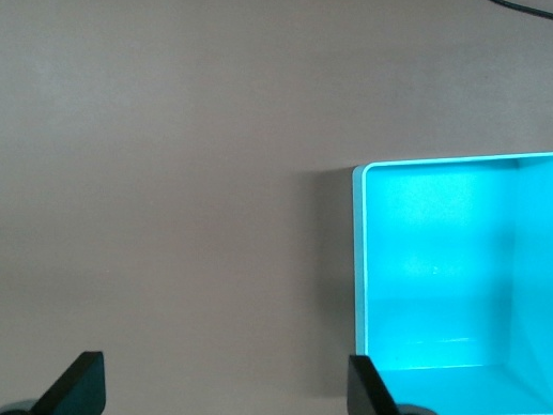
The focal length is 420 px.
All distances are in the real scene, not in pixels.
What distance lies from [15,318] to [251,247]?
1.170 feet

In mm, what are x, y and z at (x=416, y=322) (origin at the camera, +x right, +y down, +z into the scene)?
(197, 162, 589)

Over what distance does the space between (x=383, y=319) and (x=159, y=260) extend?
0.323m

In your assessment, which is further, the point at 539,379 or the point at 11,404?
the point at 11,404

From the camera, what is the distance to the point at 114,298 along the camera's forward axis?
57.2cm

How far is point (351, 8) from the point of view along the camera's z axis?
1.716 ft

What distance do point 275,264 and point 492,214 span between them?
0.301 m

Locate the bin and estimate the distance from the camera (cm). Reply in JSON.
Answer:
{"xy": [463, 285], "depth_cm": 58.3}

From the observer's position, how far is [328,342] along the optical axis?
59.2 centimetres

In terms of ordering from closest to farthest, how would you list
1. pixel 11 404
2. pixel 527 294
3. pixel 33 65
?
pixel 33 65
pixel 527 294
pixel 11 404

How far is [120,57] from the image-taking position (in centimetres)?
52.2

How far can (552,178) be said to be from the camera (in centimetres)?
50.1

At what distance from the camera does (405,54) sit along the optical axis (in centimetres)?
53.4

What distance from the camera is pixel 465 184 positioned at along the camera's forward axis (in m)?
0.562

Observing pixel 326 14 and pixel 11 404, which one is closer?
pixel 326 14

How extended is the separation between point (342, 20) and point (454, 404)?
49.7 cm

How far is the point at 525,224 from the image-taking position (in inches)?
21.81

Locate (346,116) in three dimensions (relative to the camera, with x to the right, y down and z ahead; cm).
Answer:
(9.0, -11.9, 54.4)

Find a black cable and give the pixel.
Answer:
(502, 2)
